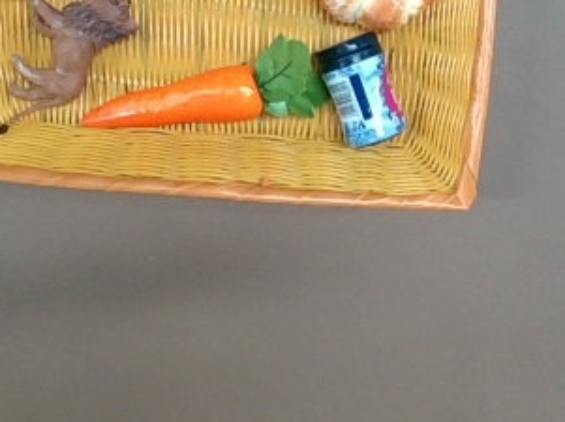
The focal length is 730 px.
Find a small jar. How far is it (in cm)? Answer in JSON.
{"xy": [351, 64], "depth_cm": 52.8}
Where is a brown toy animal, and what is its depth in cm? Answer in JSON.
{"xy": [89, 25], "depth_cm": 53.8}
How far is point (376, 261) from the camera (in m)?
0.60
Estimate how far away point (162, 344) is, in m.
0.61
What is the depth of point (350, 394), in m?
0.62
